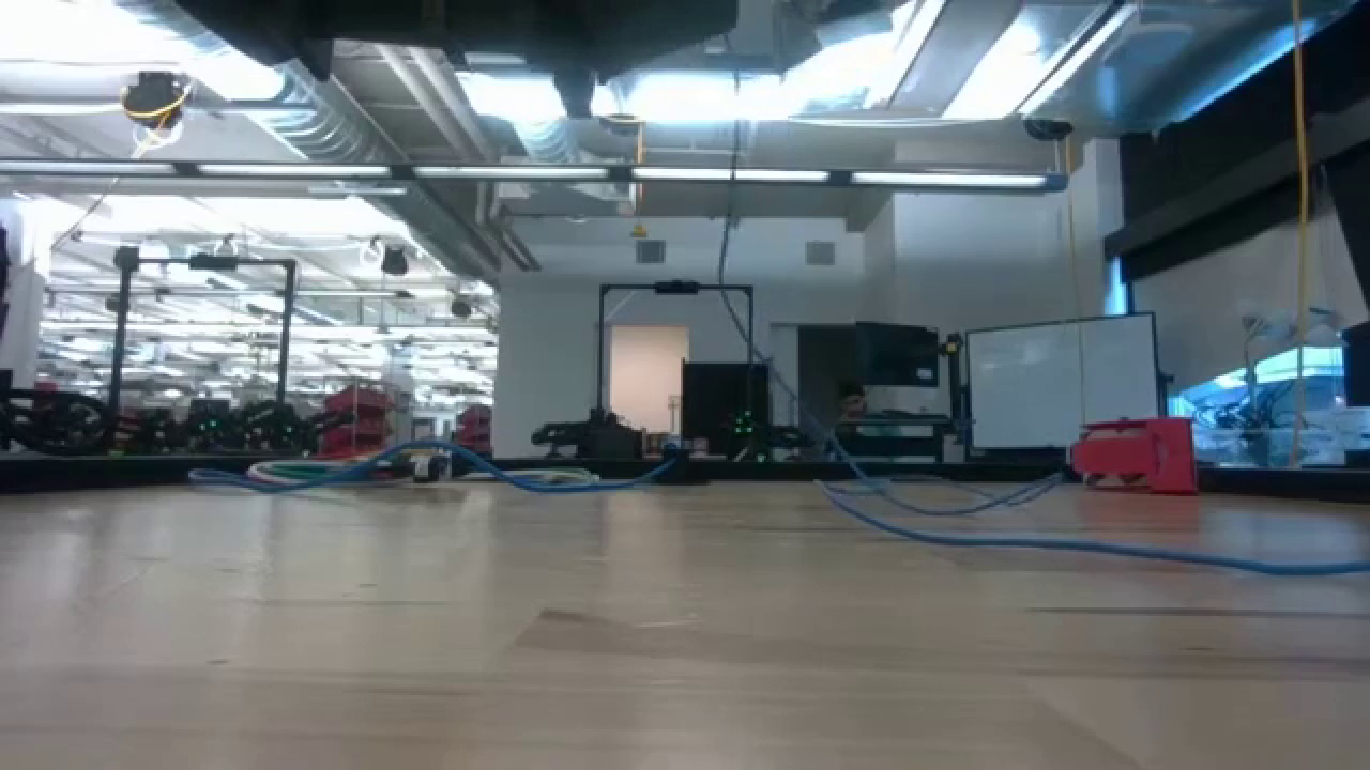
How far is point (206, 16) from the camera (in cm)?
33.4
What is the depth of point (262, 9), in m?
0.34
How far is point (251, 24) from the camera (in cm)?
34.5
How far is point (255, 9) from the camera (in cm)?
34.0
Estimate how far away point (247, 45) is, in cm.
35.9
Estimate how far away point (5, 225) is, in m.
0.40
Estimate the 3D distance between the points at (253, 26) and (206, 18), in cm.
1.9
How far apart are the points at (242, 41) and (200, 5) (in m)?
0.02
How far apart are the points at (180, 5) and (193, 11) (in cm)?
0.6
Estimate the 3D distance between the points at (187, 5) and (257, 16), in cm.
2.9
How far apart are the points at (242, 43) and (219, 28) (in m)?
0.01
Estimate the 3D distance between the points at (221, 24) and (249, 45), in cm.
1.8
